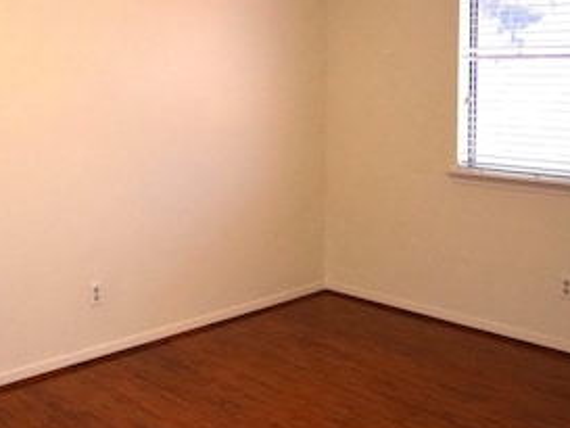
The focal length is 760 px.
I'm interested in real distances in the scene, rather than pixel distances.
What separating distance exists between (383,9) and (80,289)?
8.12 feet

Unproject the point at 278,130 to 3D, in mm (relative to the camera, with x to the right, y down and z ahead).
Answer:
(-46, -528, 4795)

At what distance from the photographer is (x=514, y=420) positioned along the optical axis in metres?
3.52

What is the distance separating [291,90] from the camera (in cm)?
482

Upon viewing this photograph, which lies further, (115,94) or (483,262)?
(483,262)

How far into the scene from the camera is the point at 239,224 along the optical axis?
4640mm

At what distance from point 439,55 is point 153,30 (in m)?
1.68

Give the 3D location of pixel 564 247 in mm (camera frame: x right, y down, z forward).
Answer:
(1427, 158, 4226)

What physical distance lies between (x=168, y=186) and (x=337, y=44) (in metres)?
1.57

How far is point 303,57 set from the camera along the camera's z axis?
4.87 metres

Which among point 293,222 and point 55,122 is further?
point 293,222

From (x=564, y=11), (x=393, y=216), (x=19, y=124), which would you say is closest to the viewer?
(x=19, y=124)

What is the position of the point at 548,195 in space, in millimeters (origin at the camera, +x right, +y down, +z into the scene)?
(1361, -112, 4243)

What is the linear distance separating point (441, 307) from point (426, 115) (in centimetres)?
115

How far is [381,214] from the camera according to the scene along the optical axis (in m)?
4.94

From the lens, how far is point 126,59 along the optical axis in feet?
12.6

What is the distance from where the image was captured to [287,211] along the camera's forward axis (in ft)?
16.2

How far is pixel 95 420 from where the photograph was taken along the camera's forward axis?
3.32m

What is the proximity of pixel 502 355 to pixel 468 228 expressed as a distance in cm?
73

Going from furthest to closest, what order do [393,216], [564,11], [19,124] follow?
[393,216], [564,11], [19,124]

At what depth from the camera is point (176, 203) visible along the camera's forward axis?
423 cm

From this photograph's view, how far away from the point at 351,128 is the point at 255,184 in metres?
0.76

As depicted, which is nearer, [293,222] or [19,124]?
[19,124]
